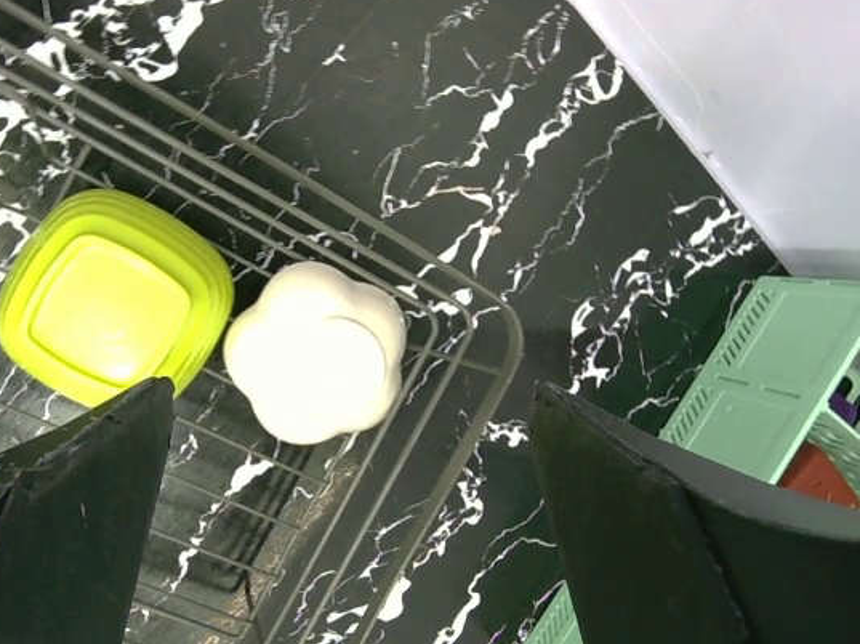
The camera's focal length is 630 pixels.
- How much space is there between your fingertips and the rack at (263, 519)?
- 252 mm
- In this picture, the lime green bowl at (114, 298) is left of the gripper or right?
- left
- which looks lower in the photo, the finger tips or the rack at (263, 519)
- the rack at (263, 519)
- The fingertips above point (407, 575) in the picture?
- yes
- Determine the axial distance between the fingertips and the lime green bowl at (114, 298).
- 101 mm
